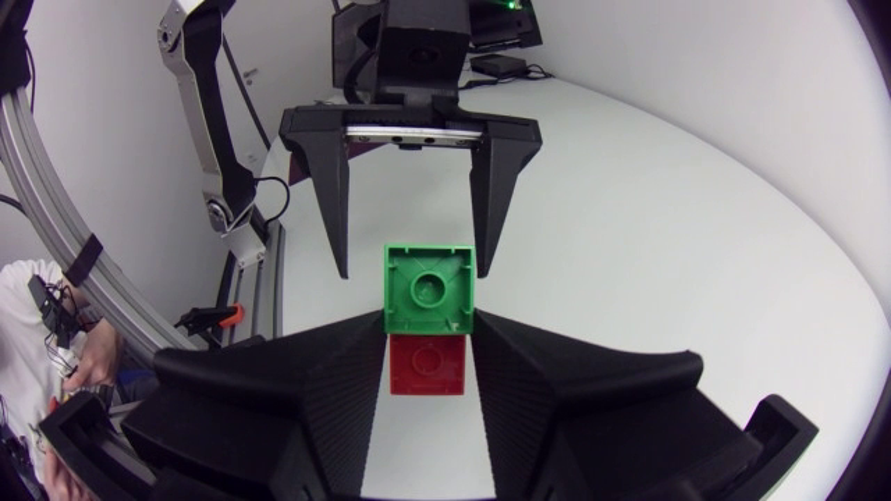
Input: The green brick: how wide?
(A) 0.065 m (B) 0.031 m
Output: (B) 0.031 m
